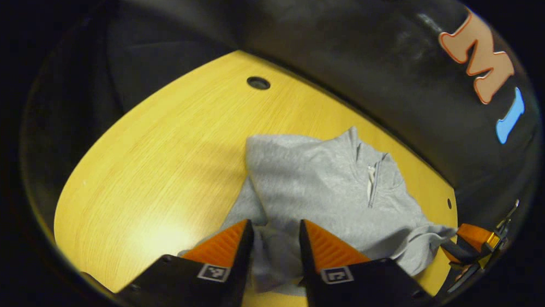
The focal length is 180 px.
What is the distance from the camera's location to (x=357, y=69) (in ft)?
0.99

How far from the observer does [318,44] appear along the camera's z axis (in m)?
0.29

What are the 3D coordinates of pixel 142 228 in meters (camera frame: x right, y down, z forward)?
(-0.150, 0.097, 0.141)

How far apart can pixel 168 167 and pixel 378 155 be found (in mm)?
371

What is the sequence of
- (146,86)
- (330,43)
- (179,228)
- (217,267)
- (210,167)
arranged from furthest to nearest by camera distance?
1. (146,86)
2. (330,43)
3. (210,167)
4. (179,228)
5. (217,267)

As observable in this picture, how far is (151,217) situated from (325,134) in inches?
12.55

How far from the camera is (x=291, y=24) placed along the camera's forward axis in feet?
0.86

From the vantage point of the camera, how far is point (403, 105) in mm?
312

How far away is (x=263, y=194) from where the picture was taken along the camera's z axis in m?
0.19

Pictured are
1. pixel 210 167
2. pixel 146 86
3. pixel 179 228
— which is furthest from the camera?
pixel 146 86

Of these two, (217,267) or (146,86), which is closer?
(217,267)

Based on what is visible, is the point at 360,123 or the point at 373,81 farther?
the point at 360,123

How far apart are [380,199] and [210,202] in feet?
0.88

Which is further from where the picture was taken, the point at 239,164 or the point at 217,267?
the point at 239,164

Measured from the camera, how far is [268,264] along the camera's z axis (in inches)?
5.80

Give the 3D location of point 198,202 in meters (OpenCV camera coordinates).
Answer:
(-0.086, 0.065, 0.184)

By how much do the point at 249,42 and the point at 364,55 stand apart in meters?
0.26

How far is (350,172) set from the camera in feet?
0.86

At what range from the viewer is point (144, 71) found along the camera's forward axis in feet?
1.03

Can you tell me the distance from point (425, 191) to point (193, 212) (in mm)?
565

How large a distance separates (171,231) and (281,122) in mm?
254

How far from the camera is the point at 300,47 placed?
30.7cm

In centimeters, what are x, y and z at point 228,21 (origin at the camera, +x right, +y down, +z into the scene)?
(-9.9, -31.8, 26.2)
